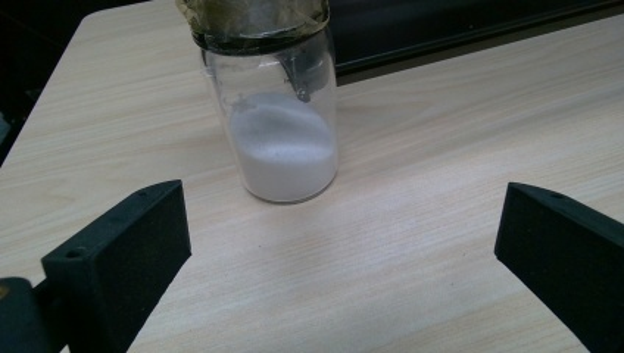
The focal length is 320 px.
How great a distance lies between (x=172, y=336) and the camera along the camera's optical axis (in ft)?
0.550

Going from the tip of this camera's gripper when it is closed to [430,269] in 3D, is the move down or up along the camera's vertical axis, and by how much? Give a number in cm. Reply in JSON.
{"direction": "down", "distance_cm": 4.6}

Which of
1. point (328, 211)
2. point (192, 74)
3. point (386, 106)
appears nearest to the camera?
point (328, 211)

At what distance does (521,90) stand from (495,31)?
9.8cm

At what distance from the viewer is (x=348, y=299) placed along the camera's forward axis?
0.564 feet

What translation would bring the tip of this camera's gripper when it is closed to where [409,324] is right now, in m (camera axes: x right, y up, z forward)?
(0.040, -0.069, 0.048)

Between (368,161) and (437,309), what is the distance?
4.40 inches

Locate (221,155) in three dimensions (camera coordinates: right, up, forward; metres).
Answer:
(-0.072, 0.017, 0.259)

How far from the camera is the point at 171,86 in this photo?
33.4 cm

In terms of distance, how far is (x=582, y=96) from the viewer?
0.260 m

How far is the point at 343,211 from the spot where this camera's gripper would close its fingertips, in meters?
0.100

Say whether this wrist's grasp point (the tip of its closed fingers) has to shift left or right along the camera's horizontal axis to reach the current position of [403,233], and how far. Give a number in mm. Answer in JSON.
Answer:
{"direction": "right", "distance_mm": 47}

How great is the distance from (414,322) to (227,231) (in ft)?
0.405

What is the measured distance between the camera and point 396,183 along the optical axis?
0.726ft

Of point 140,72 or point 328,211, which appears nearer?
point 328,211

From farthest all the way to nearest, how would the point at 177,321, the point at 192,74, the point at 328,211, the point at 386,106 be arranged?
the point at 192,74 → the point at 386,106 → the point at 328,211 → the point at 177,321

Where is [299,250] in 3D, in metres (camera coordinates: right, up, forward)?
(-0.007, -0.046, 0.195)

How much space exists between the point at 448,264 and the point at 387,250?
34 mm

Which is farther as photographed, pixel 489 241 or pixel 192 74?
pixel 192 74

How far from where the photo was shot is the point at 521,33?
1.126 ft

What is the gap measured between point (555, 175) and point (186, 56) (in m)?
0.379

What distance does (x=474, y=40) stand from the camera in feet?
1.098

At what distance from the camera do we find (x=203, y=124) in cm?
28.8

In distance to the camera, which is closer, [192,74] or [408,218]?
[408,218]

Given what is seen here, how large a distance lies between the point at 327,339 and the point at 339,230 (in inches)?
2.52

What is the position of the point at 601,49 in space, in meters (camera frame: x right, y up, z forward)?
(0.281, 0.123, 0.306)

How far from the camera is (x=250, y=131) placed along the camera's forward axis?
183mm
